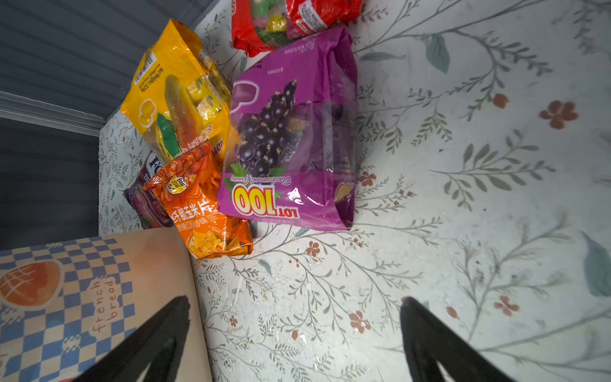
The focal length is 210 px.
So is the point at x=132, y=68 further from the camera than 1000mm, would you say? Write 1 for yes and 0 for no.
0
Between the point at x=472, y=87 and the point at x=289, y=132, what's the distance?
146mm.
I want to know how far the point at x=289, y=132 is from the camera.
174mm.
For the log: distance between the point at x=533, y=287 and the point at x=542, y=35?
160mm.
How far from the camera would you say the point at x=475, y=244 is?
159mm.
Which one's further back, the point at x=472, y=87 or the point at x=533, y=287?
The point at x=472, y=87.
